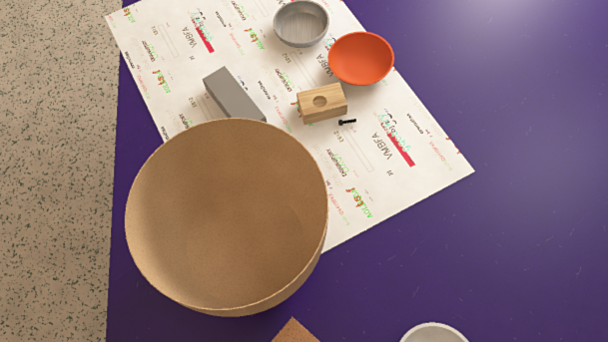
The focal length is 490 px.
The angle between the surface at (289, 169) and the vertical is 13°.
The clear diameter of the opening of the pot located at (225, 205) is 0.236 m.
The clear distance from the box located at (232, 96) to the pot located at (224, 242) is 0.065 m.
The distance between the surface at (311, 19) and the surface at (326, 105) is 0.198 m.
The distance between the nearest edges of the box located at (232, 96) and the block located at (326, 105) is 0.056 m.
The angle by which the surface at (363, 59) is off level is 0°.
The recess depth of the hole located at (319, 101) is 0.008 m.
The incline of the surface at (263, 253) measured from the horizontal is 0°.
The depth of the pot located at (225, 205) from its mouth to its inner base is 0.148 m.
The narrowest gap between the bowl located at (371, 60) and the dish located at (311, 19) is 0.027 m.
